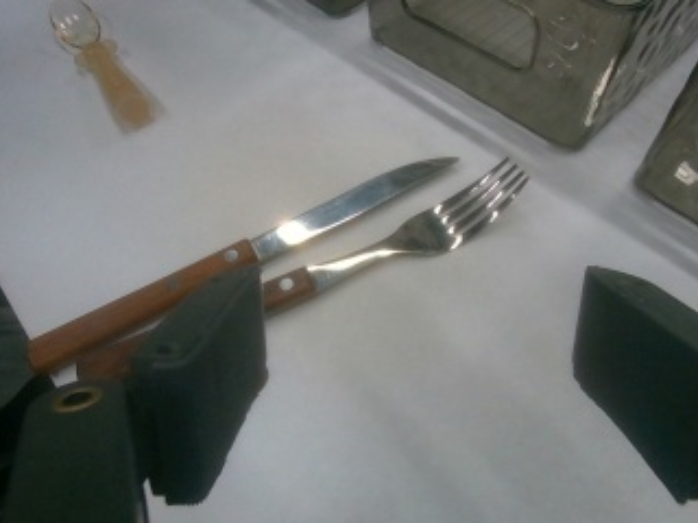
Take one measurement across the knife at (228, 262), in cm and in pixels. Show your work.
Actual size ≈ 19.8 cm
Endpoints: (32, 360), (439, 157)
Apparent size = √((439 - 32)² + (360 - 157)²) = 455 px
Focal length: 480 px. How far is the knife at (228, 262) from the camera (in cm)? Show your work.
Depth = focal length × actual size / apparent size = 480 × 19.8 / 455 = 20.9 cm
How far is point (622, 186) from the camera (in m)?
0.226
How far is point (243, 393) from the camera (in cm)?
8.8
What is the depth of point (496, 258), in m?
0.209
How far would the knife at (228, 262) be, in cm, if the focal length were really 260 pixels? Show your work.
Depth = focal length × actual size / apparent size = 260 × 19.8 / 455 = 11.3 cm
